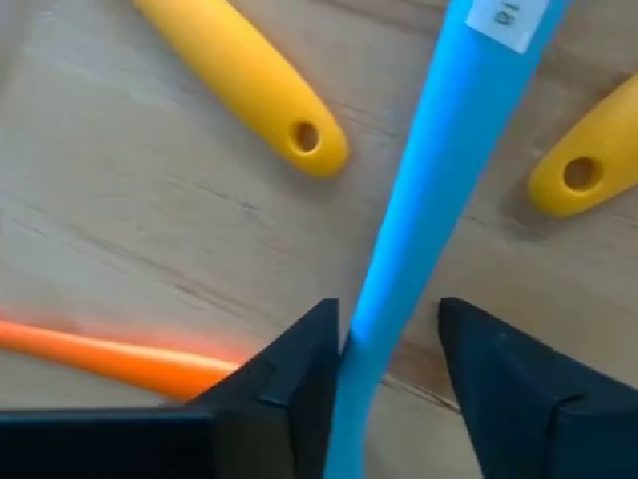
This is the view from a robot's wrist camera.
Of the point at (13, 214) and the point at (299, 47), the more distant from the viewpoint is the point at (13, 214).
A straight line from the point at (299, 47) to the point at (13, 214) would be 7.7 centimeters long.
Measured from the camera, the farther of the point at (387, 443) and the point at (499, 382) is the point at (387, 443).
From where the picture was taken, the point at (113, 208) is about 9.6 centimeters away.
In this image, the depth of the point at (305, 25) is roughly 7.5 centimeters.
